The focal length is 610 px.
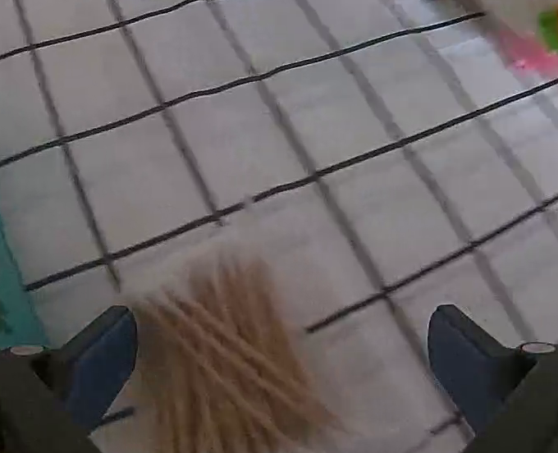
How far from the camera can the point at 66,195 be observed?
7.76 inches

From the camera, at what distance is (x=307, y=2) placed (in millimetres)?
254

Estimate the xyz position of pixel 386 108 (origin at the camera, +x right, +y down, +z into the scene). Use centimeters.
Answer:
(4.2, -4.5, 23.3)

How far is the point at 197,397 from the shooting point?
16.8 centimetres

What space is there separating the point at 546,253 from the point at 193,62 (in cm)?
15.3

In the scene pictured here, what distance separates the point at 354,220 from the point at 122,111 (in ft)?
0.300

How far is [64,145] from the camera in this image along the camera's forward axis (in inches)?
8.08

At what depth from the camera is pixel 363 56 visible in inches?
9.60

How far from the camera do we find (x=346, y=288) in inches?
7.79

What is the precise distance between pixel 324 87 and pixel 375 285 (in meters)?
0.082

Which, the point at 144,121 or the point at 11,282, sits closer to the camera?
the point at 11,282

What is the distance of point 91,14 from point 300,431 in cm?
17.9

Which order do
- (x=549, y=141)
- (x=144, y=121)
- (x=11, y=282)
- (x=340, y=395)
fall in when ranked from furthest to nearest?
(x=549, y=141) > (x=144, y=121) > (x=340, y=395) > (x=11, y=282)

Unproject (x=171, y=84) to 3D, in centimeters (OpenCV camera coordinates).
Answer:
(-4.0, -5.2, 22.3)

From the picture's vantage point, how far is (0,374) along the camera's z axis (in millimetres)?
90

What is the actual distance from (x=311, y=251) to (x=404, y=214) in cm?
3.7

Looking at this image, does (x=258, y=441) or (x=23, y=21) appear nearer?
(x=258, y=441)

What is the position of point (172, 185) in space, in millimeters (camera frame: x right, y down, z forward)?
(-36, -13, 205)

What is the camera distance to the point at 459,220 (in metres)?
0.215

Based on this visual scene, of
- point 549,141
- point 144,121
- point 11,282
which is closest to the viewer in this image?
point 11,282

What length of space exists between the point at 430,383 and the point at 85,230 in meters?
0.120

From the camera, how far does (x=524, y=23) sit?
0.237 meters
